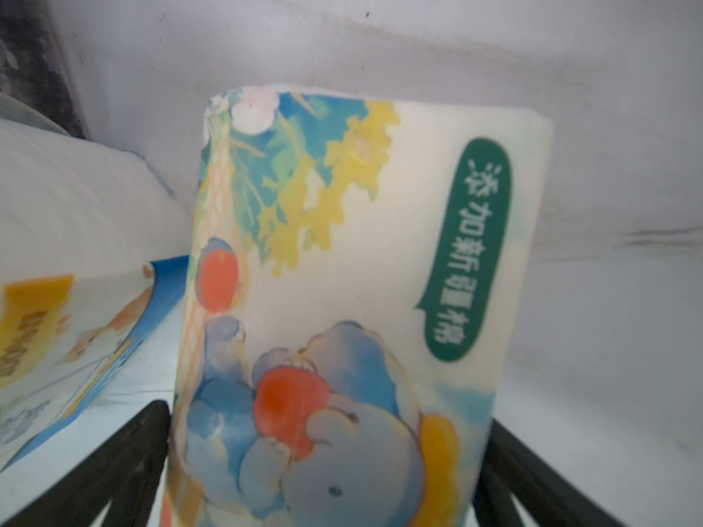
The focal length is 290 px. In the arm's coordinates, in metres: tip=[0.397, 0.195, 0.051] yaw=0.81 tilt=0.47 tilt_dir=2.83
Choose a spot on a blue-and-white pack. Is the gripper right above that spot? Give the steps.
Blue-and-white pack: at (12, 320)
Where the gripper would land: (312, 420)
Gap right in the picture: about -0.059 m
Gap up in the picture: about 0.038 m
Picture right, in the arm's axes = (cos(yaw), sin(yaw)) = (cos(0.81), sin(0.81)) = (0.689, 0.724)
Picture up, in the arm's axes = (-sin(yaw), cos(yaw)) = (-0.724, 0.689)
Move = gap right * picture right + gap up * picture up = -0.059 * (0.689, 0.724) + 0.038 * (-0.724, 0.689) = (-0.068, -0.017) m
Goal = tip + move = (0.397, 0.195) + (-0.068, -0.017) = (0.329, 0.178) m
Distance to move = sqrt((-0.068)^2 + (-0.017)^2) = 0.070 m
Lined up (within 0.02 m)? 0.070 >= 0.02, so no
